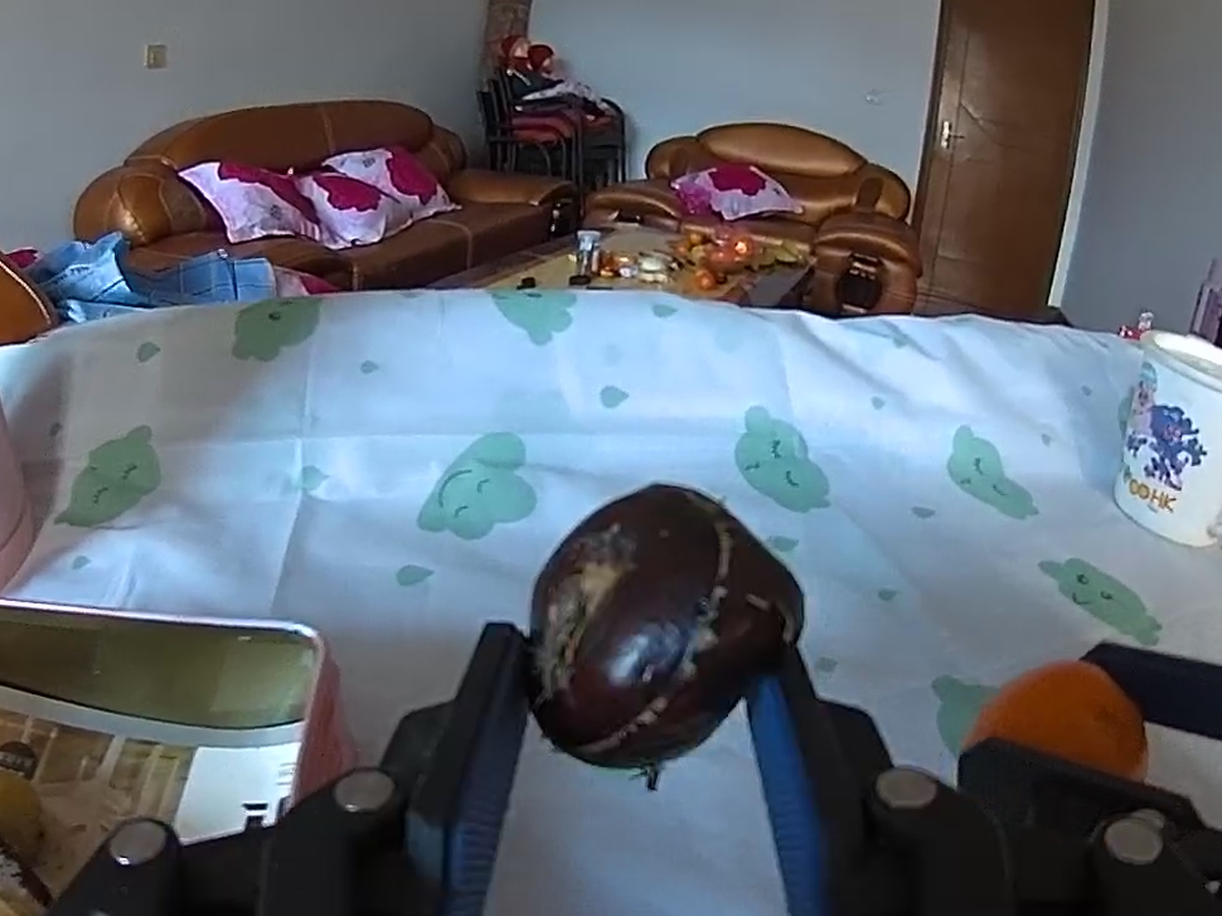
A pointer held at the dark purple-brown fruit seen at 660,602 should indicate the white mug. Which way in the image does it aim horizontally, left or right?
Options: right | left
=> right
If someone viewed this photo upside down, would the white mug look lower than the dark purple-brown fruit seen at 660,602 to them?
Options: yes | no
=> yes
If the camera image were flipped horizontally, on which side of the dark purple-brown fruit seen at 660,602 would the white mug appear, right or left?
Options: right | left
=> left
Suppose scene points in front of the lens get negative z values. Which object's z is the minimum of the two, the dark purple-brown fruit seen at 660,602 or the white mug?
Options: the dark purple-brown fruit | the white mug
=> the white mug
